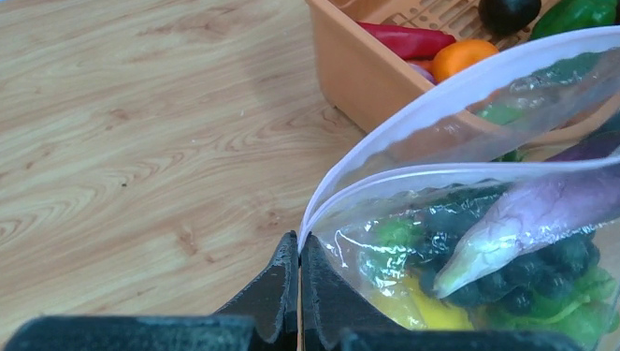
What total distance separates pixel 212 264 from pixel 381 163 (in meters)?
0.289

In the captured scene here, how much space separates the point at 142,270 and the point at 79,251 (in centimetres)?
7.2

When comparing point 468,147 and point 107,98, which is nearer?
point 468,147

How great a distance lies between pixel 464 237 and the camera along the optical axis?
172 mm

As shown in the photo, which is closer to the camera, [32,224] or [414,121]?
[414,121]

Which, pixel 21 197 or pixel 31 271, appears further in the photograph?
pixel 21 197

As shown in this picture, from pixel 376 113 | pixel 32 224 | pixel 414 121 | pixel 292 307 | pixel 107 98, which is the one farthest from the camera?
pixel 107 98

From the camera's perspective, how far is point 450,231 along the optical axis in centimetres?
17.3

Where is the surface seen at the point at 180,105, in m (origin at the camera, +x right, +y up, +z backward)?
(-0.154, 0.083, -0.479)

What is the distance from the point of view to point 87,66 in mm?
503

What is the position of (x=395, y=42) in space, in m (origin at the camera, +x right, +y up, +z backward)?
(0.089, 0.140, -0.433)

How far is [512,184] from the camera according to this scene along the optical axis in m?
0.172

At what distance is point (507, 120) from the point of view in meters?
0.170

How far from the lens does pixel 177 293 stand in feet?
1.284

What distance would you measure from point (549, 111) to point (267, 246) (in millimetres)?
296

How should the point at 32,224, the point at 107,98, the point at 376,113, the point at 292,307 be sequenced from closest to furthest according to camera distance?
the point at 292,307
the point at 376,113
the point at 32,224
the point at 107,98

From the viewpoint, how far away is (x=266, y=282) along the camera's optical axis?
0.317ft

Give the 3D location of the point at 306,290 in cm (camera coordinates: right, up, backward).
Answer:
(-0.1, -2.7, -9.4)

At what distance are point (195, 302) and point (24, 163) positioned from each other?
260 mm

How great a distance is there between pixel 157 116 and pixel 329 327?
0.451m

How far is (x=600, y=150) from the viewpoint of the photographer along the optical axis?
17.7cm

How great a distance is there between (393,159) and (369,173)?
0.43 inches

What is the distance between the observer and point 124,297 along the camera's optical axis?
39.0 centimetres
